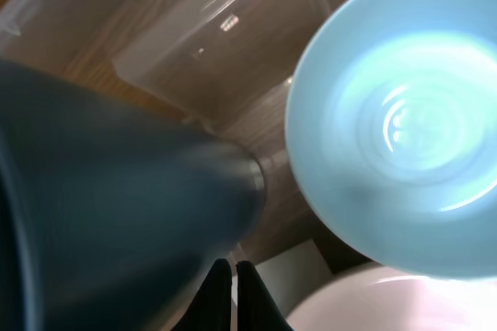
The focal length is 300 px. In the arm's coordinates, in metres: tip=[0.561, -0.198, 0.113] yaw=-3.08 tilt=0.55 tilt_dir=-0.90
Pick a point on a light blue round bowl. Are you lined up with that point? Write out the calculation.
Light blue round bowl: at (465, 243)
Spot straight below the gripper: (290, 215)
Gap right in the image ≈ 0.082 m
Gap up in the image ≈ 0.002 m
Image right, in the arm's axes = (cos(yaw), sin(yaw)) = (cos(-3.08), sin(-3.08)) = (-0.998, -0.062)
Image up, in the arm's axes = (-sin(yaw), cos(yaw)) = (0.062, -0.998)
Move = gap right * image right + gap up * image up = 0.082 * (-0.998, -0.062) + 0.002 * (0.062, -0.998) = (-0.082, -0.007) m
Target = tip + move = (0.561, -0.198) + (-0.082, -0.007) = (0.479, -0.205) m
Distance to move = sqrt((-0.082)^2 + (-0.007)^2) = 0.082 m
Lined up (within 0.02 m)? 0.082 >= 0.02, so no
